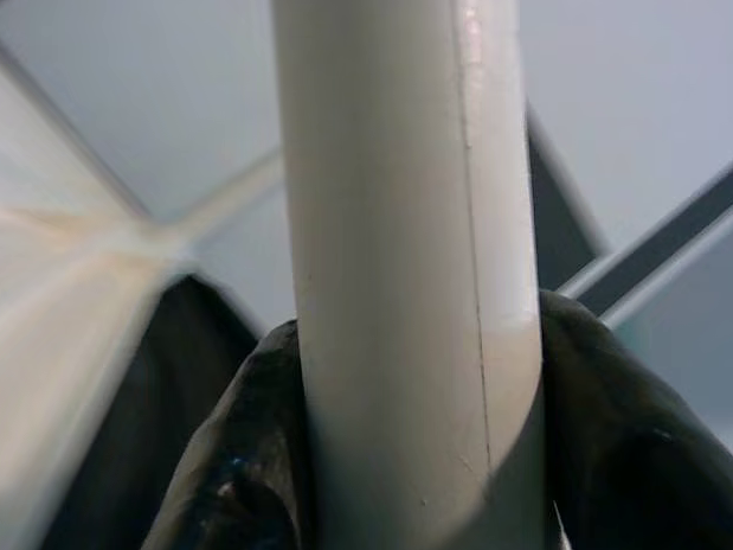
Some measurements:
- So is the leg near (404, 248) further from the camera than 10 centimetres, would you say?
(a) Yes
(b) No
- (b)
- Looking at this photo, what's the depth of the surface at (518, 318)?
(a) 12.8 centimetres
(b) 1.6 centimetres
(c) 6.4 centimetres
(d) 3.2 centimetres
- (c)
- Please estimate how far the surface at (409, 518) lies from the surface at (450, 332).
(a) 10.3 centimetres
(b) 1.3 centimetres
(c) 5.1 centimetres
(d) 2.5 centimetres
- (d)
